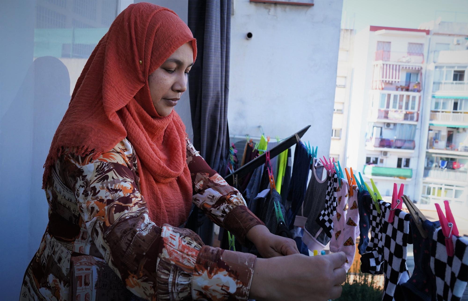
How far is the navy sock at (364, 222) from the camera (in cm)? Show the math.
Endpoints: (364, 190), (365, 251)
Real size ~ 20.2 cm
Size in the image = sqrt((365 - 364)**2 + (251 - 190)**2) = 61 px
Focal length ~ 310 px
Depth = focal length * real size / size in the image = 310 * 20.2 / 61 = 102.7 cm
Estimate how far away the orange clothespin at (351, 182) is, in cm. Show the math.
Endpoints: (346, 167), (351, 196)
Real size ~ 10.5 cm
Size in the image = sqrt((351 - 346)**2 + (196 - 167)**2) = 29 px
Depth = focal length * real size / size in the image = 310 * 10.5 / 29 = 112.2 cm
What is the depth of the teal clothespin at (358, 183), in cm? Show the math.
Endpoints: (353, 173), (360, 192)
Real size ~ 6.6 cm
Size in the image = sqrt((360 - 353)**2 + (192 - 173)**2) = 20 px
Depth = focal length * real size / size in the image = 310 * 6.6 / 20 = 102.3 cm
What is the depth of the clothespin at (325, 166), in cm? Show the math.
Endpoints: (320, 158), (328, 174)
Real size ~ 8.1 cm
Size in the image = sqrt((328 - 320)**2 + (174 - 158)**2) = 18 px
Depth = focal length * real size / size in the image = 310 * 8.1 / 18 = 139.5 cm
